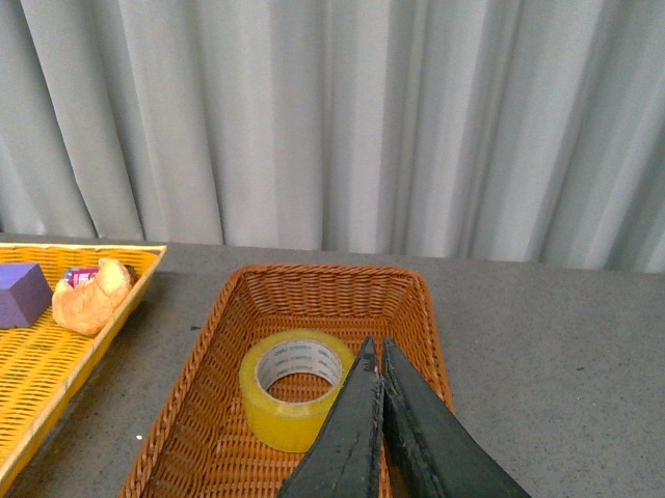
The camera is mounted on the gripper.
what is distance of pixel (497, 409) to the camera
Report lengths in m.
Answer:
0.422 meters.
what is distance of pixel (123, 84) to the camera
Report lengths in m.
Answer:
0.597 meters.
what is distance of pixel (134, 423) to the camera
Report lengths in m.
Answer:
0.405 meters.
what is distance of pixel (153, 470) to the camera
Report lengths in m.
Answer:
0.296 meters.
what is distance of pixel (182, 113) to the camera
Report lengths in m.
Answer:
0.587 meters.
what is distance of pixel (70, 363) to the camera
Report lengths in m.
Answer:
0.463 meters.
